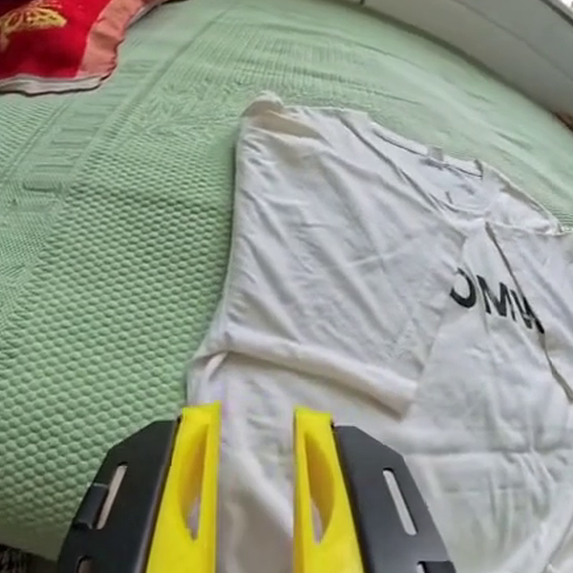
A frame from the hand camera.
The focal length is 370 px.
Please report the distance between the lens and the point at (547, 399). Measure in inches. Maybe 13.0 in.
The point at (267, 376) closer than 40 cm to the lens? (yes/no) Yes
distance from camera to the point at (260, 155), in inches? It's about 14.1 in away.
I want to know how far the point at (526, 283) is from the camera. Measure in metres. Roughly 0.423 m.
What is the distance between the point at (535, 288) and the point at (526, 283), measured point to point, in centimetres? Roughly 1.8 cm in a straight line.
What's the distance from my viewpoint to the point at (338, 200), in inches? Close to 14.3 in.
